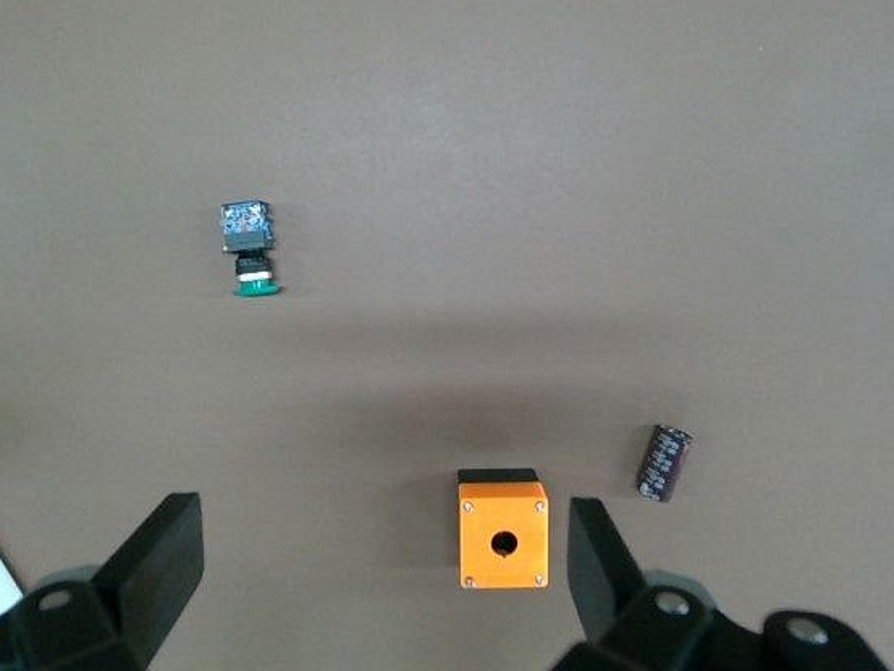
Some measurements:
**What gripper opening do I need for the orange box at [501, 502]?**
7.2 cm

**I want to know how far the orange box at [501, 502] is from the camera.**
51.1 cm

